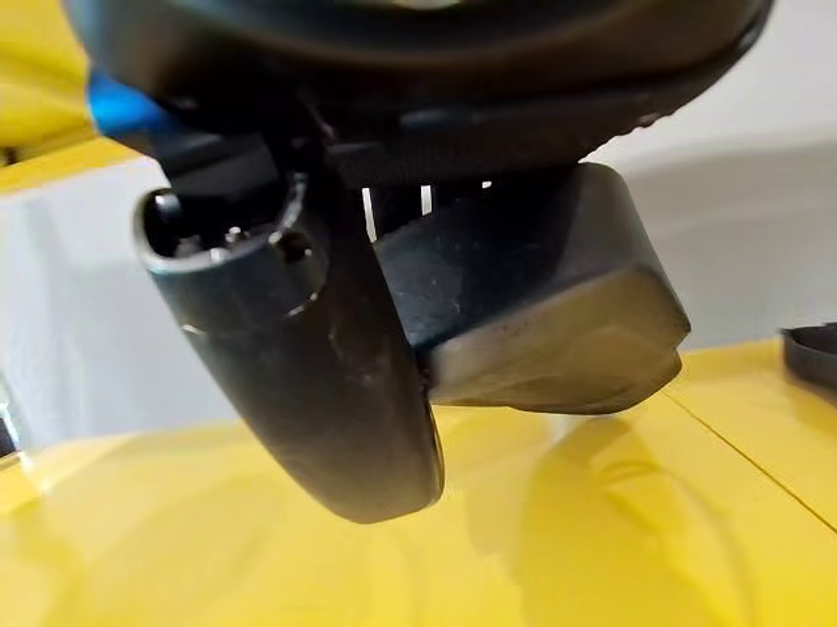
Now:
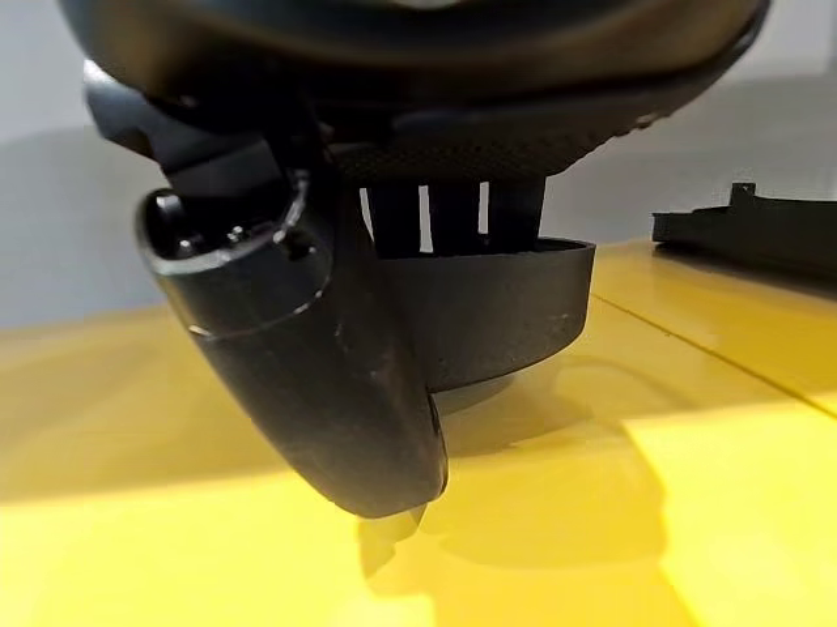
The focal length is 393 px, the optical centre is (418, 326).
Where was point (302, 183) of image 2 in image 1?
on the gripper
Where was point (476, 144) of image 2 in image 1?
on the gripper
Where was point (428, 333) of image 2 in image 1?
moved
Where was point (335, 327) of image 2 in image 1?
on the gripper
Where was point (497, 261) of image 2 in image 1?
moved
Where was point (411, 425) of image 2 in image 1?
on the gripper
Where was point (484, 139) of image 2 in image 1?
on the gripper
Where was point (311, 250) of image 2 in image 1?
on the gripper
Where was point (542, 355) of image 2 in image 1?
moved
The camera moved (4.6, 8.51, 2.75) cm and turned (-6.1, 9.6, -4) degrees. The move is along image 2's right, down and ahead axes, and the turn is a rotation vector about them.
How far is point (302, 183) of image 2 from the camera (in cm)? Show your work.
Match in image 1: it moves with the camera, so can't triangulate
Depth: about 5.5 cm
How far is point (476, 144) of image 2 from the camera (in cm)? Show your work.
Match in image 1: it moves with the camera, so can't triangulate
Depth: about 6.4 cm
